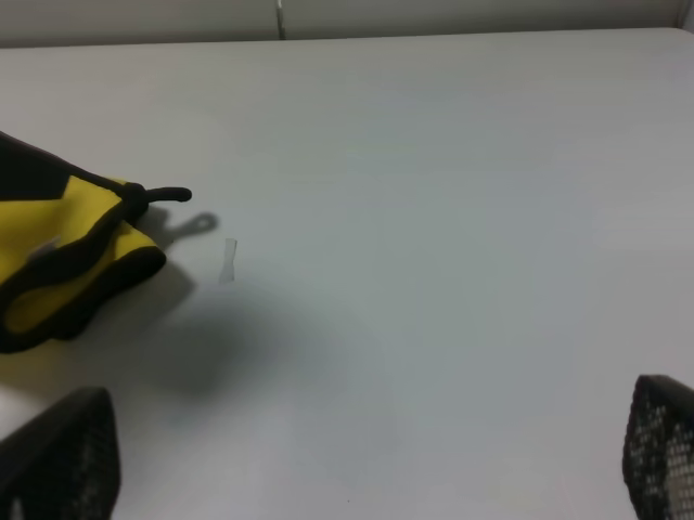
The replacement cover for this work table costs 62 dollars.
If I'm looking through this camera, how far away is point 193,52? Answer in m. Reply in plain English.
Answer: From the viewpoint of this photo, point 193,52 is 0.637 m away.
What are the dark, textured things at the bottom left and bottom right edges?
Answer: The gripper's fingers
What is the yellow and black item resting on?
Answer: It is resting on a smooth white surface.
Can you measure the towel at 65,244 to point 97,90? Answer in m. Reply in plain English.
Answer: Measured in 3D, the distance from the towel at 65,244 to point 97,90 is 0.280 m.
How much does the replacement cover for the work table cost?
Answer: The replacement cover costs 62 dollars.
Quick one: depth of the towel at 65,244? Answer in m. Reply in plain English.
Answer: Relative to the camera, the towel at 65,244 sits at a depth of 0.369 m.
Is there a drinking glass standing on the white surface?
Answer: No, there is no drinking glass on the surface.
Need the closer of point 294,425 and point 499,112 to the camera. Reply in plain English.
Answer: Of point 294,425 and point 499,112, the lower depth value goes to point 294,425.
